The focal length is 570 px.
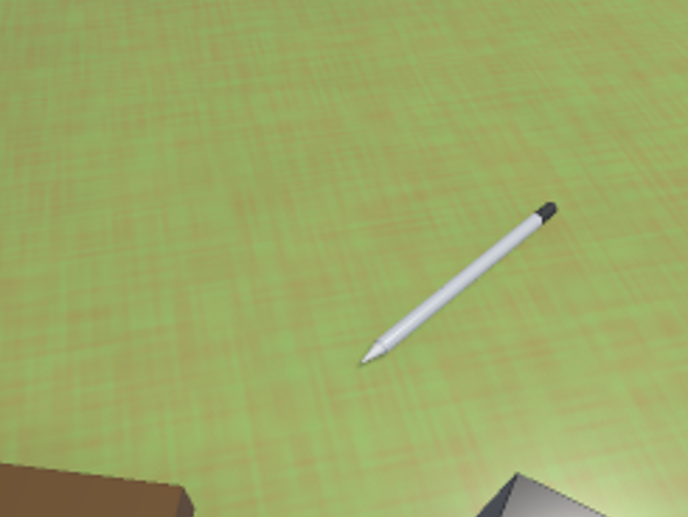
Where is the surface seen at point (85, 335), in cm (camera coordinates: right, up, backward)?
(-11.4, -3.5, -24.0)

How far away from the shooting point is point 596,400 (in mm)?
235

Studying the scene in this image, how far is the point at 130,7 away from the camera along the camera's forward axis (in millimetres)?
415

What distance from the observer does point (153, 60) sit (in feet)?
1.23

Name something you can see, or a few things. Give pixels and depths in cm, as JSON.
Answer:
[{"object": "pen", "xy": [459, 282], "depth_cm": 26.3}]

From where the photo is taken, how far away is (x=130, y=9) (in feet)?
1.35

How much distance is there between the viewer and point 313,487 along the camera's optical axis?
20.1 cm

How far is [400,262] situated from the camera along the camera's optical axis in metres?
0.28

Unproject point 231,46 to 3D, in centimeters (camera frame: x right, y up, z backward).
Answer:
(-7.4, 12.8, -39.0)

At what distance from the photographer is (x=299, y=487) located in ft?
0.66

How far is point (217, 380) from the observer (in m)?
0.23
